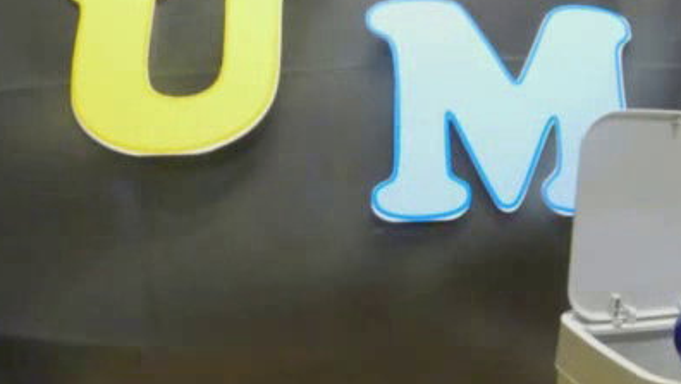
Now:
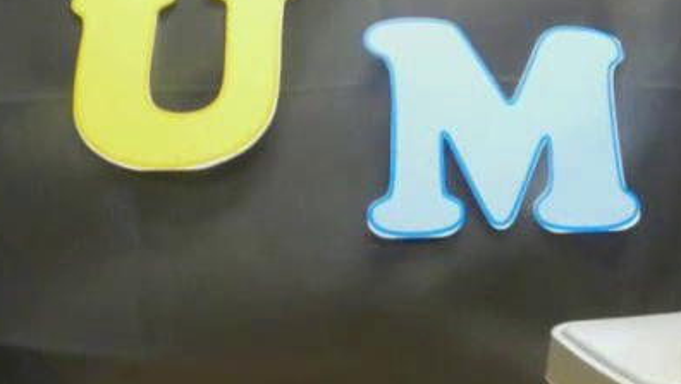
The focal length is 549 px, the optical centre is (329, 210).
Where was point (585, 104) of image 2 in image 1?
[593, 83]
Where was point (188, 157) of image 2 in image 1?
[188, 142]
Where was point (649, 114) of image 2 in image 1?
[658, 94]
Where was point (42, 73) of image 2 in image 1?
[39, 60]
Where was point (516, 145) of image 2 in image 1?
[523, 125]
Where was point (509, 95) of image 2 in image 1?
[516, 74]
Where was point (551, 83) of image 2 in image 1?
[558, 62]
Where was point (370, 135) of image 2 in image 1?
[374, 116]
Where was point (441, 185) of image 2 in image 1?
[446, 166]
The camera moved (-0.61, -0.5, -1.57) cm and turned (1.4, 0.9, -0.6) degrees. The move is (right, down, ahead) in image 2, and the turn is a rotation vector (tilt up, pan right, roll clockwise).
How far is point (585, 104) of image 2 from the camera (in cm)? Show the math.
Same point in image 1: (593, 83)
Lens distortion: too large to triangulate
Estimated depth ≈ 70.7 cm
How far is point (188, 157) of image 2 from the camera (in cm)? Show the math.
Same point in image 1: (188, 142)
Lens distortion: too large to triangulate
Estimated depth ≈ 70.8 cm
